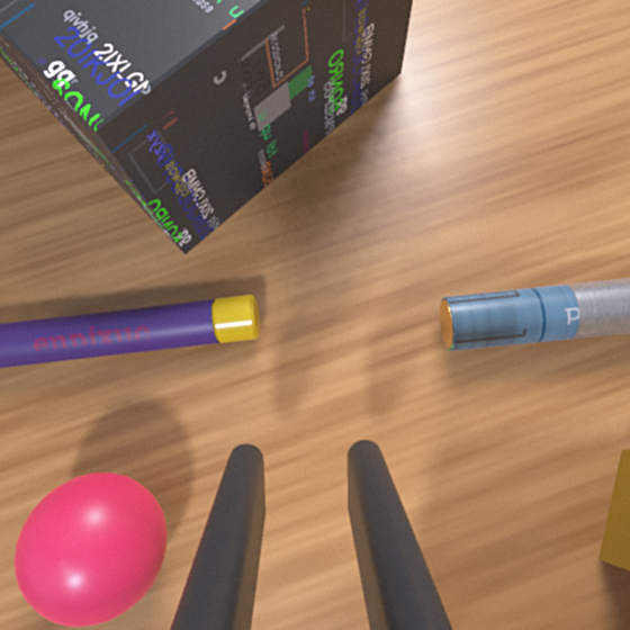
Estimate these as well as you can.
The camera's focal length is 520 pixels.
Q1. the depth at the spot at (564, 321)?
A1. 6.4in.

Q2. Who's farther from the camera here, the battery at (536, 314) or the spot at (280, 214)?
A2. The spot at (280, 214).

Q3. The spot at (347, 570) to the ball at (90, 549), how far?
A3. 3.0in.

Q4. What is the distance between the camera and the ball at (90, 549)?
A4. 5.1in.

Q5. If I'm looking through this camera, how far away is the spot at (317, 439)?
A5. 6.8in.

